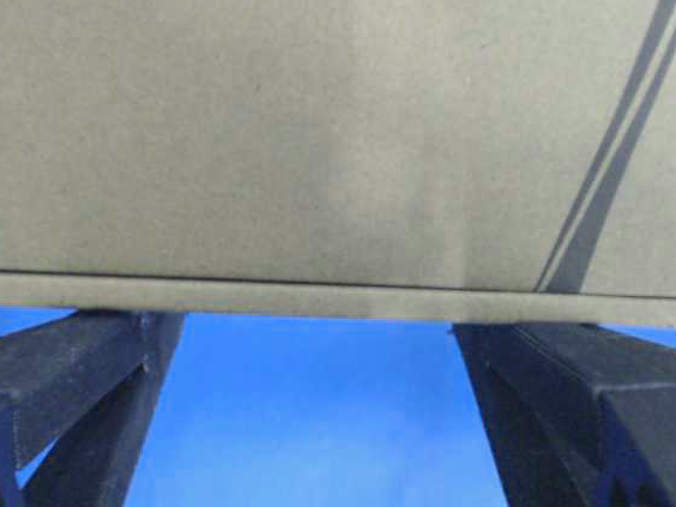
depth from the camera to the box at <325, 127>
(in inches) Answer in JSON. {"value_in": 4.6}
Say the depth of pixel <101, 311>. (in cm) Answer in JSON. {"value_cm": 12.4}
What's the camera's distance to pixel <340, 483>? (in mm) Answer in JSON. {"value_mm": 268}
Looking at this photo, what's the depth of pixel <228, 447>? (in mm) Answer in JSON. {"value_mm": 268}
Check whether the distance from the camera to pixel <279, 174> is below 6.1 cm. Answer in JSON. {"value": false}
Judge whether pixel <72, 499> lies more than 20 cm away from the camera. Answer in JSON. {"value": false}
